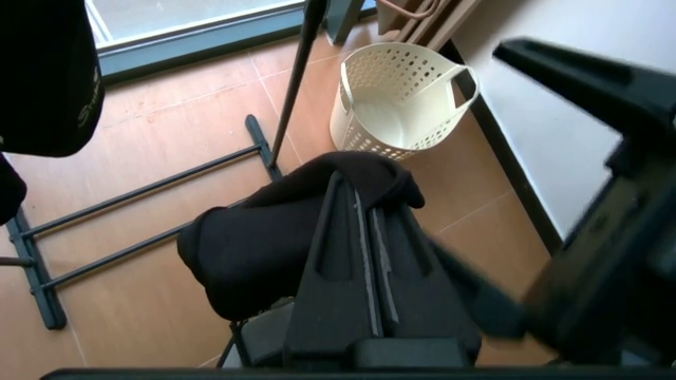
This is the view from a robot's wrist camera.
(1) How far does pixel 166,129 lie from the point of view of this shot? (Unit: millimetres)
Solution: 1167
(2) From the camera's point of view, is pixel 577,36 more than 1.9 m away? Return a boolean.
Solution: False
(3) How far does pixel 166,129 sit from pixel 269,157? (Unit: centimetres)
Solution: 35.8
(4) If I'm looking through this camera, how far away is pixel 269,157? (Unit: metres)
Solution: 1.231
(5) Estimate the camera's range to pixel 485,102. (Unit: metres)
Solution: 1.549
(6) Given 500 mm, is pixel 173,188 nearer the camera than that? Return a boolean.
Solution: False
